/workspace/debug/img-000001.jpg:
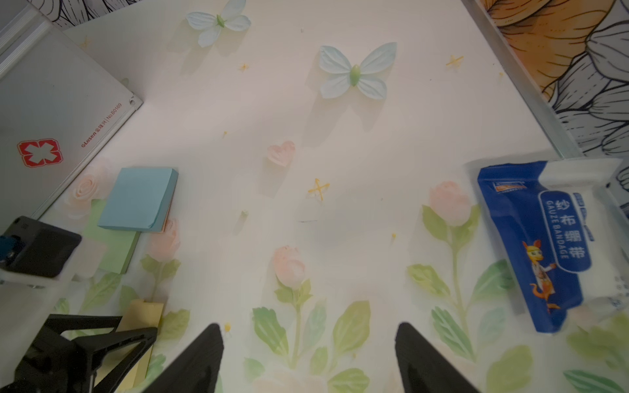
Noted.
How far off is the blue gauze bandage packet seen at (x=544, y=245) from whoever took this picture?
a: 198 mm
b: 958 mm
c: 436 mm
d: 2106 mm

a

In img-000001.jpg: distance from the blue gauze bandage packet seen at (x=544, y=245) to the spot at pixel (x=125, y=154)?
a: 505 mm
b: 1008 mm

a

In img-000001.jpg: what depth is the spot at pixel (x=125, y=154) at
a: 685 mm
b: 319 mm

b

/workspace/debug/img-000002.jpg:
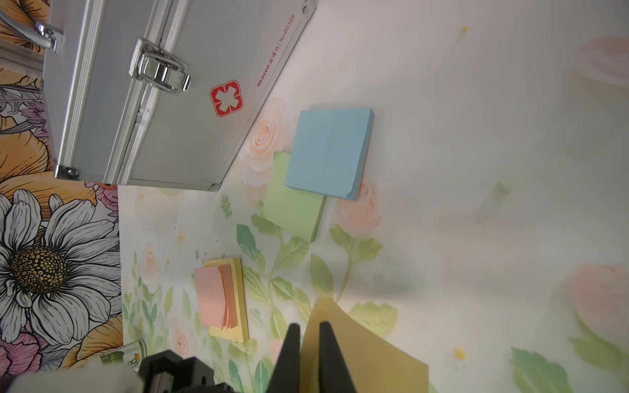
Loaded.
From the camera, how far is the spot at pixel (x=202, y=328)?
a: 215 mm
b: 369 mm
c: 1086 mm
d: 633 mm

b

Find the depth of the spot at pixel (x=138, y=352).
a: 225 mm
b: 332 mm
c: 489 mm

c

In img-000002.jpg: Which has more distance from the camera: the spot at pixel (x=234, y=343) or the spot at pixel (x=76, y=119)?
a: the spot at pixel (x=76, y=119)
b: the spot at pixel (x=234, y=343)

b

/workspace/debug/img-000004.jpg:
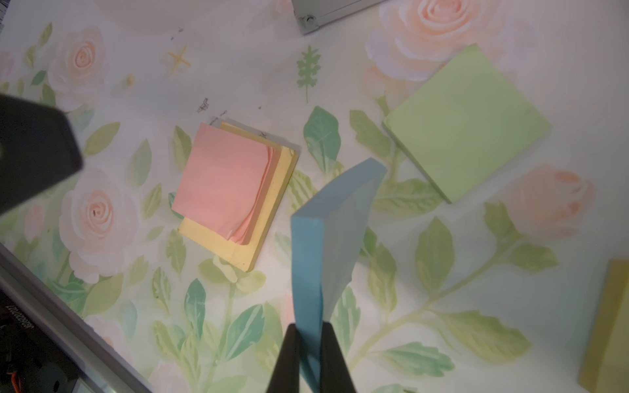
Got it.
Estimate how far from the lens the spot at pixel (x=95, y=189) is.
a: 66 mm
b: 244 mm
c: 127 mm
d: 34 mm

b

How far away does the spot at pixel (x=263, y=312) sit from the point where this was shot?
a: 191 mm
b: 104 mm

a

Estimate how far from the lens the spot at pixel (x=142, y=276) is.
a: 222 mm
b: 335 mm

a

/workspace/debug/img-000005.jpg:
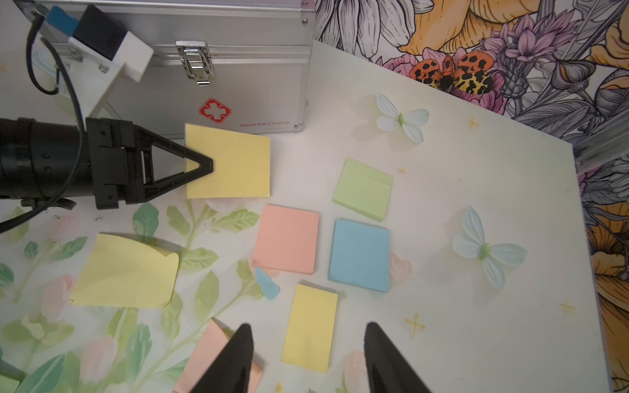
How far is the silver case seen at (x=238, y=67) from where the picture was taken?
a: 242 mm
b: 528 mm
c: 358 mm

a

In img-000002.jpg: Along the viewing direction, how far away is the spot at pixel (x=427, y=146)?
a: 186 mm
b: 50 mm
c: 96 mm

a

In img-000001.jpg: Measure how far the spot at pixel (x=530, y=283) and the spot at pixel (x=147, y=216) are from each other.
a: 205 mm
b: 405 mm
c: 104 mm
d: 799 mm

b

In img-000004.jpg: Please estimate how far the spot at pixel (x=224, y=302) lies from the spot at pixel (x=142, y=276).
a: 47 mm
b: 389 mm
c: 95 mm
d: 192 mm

c

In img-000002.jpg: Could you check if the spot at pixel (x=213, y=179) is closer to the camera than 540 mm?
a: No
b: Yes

b

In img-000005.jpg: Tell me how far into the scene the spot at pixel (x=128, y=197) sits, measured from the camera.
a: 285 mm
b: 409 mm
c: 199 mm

c

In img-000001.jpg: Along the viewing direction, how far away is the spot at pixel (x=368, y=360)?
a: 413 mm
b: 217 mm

b

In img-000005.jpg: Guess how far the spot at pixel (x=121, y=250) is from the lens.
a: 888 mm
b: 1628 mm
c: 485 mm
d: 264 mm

d

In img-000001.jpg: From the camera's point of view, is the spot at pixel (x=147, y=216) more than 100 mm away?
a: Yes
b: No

a

